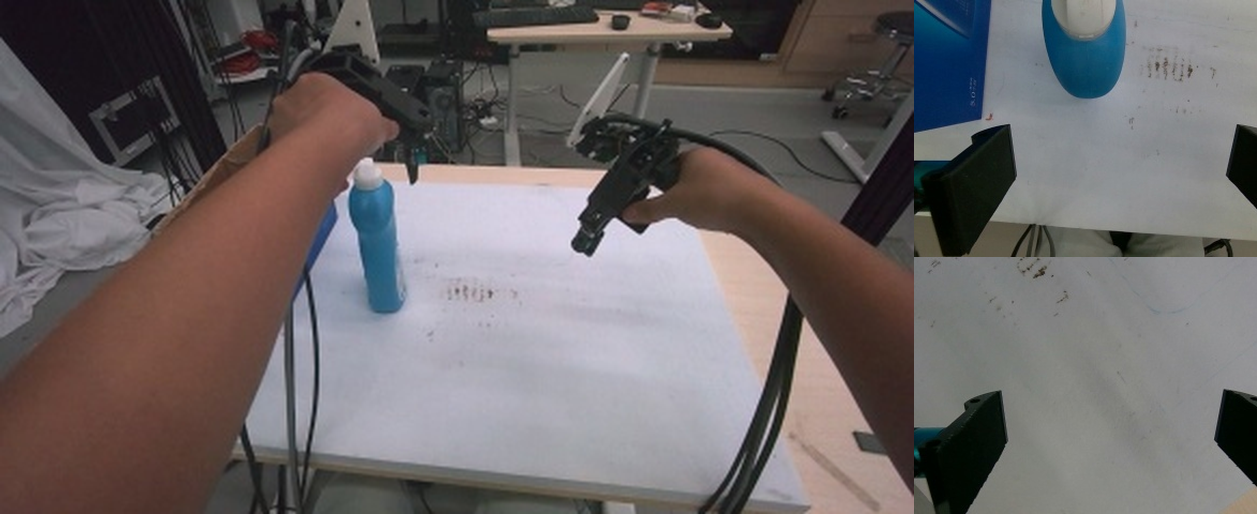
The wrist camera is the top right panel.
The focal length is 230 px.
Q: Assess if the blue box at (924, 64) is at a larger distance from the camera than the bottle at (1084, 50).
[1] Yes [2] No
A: [1]
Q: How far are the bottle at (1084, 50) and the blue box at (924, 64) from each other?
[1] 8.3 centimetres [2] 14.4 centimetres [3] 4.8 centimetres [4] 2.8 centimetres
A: [2]
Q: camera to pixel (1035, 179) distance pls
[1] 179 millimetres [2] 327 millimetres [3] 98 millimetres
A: [2]
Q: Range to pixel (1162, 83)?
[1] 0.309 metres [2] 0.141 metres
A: [1]
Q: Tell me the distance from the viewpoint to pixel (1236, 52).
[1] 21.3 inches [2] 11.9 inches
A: [2]
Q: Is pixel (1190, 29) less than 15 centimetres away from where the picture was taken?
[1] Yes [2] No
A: [2]
